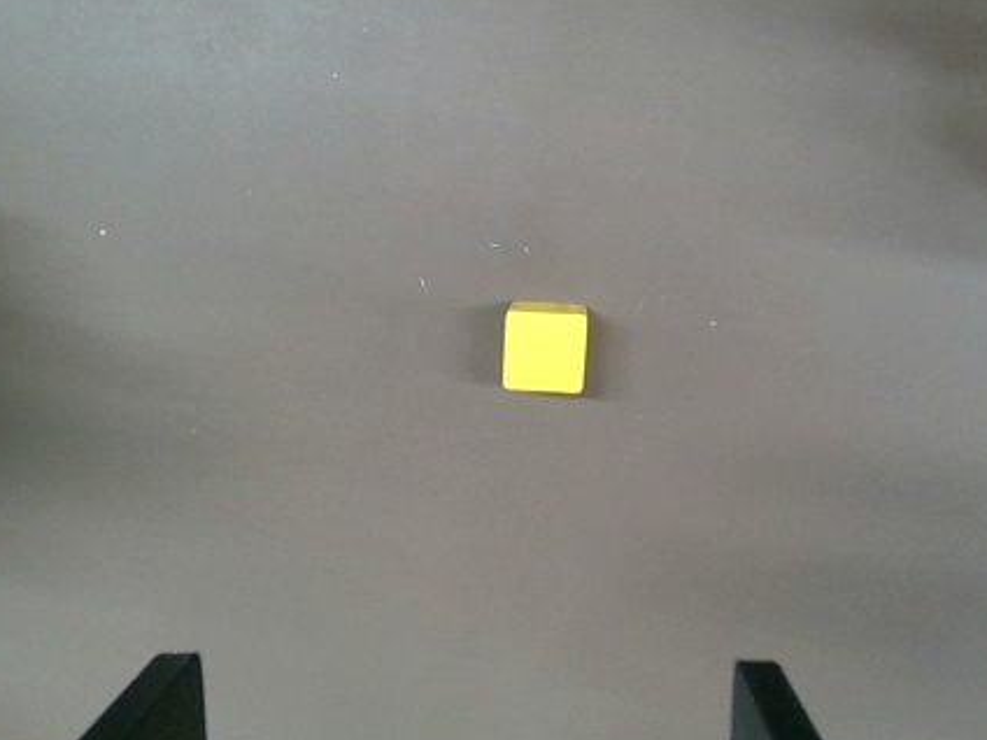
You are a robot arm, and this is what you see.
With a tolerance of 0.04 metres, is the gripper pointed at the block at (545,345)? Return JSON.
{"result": true}
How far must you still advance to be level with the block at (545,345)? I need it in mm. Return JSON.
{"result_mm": 391}
